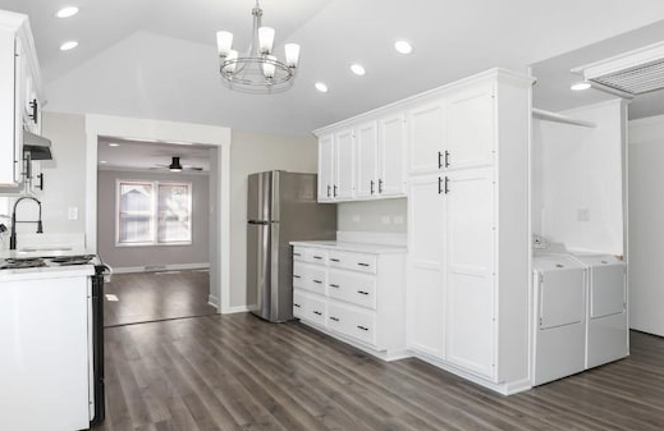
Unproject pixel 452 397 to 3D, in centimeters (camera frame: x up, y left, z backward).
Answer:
(-125, -83, -313)

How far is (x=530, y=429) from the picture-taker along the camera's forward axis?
8.70ft

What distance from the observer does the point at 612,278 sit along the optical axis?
3.86 meters

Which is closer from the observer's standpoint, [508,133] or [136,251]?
[508,133]

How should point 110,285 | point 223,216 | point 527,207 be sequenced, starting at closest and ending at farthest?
point 527,207 < point 223,216 < point 110,285

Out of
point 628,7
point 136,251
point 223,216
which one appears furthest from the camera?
point 136,251

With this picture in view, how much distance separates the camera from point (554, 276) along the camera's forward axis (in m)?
3.41

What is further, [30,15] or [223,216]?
[223,216]

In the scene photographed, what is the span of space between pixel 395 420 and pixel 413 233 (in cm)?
162

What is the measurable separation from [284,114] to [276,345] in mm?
2966

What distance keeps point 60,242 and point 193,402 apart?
271 centimetres

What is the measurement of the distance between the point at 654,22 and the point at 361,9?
2025mm

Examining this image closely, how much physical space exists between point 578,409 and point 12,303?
3.36 metres

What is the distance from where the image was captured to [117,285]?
819 centimetres

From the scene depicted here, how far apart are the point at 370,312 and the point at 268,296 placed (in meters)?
1.76

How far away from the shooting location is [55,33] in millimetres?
3265

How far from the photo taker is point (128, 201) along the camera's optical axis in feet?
33.7

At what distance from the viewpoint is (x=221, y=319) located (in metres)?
5.54

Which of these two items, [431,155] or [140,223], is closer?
[431,155]

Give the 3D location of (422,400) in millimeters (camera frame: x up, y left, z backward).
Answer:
(-1254, -614, -3071)

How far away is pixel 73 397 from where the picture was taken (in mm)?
2456

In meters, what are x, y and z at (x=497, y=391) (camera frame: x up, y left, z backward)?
(-1.25, -1.17, -3.21)

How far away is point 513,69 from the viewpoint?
3.62 m
